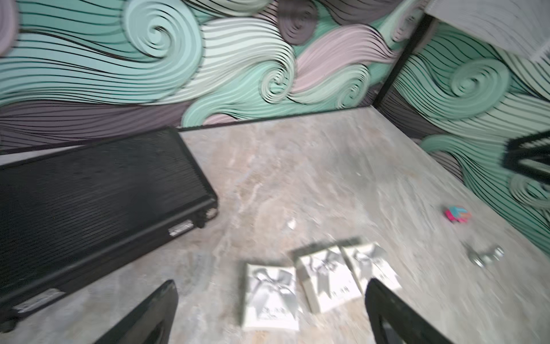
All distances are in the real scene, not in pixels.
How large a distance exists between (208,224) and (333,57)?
0.580m

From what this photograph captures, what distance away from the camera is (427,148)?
703 mm

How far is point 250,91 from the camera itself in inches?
21.81

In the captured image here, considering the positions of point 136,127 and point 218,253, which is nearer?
point 218,253

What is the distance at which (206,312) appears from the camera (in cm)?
27.6

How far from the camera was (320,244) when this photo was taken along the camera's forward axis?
0.372 m

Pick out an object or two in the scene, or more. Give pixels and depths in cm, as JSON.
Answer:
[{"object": "black ribbed case", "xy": [88, 208], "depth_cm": 27.3}]

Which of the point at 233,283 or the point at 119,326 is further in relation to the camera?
the point at 233,283

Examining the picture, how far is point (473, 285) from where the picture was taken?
1.235 ft

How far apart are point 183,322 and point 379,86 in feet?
3.020

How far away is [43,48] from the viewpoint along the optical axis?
0.326 metres

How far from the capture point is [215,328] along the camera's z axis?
0.873 ft

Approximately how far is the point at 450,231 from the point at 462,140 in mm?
342

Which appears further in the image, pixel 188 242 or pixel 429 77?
pixel 429 77

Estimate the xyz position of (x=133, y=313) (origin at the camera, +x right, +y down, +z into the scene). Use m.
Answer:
(-0.051, 0.048, 0.071)

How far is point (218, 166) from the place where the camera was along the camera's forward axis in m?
0.446

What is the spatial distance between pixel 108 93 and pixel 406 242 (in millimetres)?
699

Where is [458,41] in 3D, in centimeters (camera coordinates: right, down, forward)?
(56.3, -37.6, 58.0)
